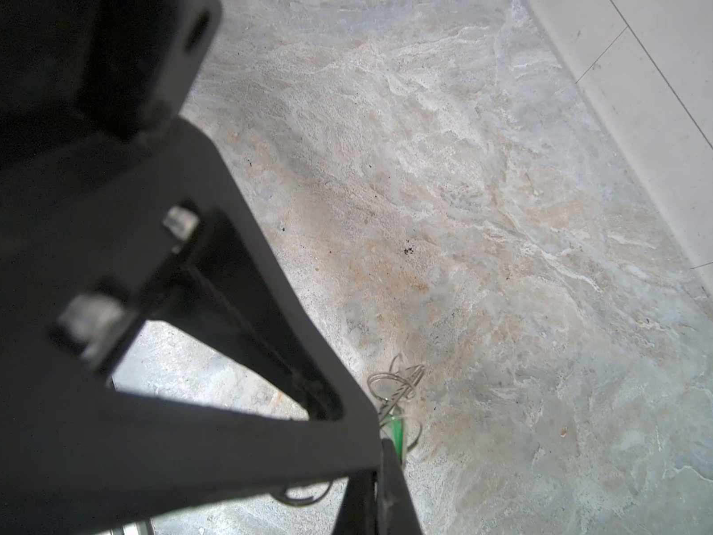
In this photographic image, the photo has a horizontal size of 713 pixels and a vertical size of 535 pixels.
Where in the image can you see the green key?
[396,431]

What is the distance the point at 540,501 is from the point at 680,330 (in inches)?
11.71

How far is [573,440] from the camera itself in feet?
1.048

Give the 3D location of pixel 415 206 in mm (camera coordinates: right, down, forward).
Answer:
(75, -70, 382)

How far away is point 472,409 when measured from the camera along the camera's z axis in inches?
12.44

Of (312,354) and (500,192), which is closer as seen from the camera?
(312,354)

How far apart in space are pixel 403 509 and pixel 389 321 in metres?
0.275

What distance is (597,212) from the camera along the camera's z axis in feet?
1.373

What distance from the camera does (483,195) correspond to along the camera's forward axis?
40.0cm

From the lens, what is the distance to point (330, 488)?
278mm

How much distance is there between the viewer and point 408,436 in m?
0.300

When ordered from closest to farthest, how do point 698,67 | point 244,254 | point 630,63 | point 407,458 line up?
point 244,254
point 407,458
point 698,67
point 630,63

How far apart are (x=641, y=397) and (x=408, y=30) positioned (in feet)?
1.858

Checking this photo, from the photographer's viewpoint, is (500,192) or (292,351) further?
(500,192)

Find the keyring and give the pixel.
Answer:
(400, 385)

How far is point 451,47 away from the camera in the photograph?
47.3 centimetres

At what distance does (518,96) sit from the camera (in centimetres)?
46.3

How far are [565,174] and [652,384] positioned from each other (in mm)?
282

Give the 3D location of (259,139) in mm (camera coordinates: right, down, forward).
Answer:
(-118, -143, 381)
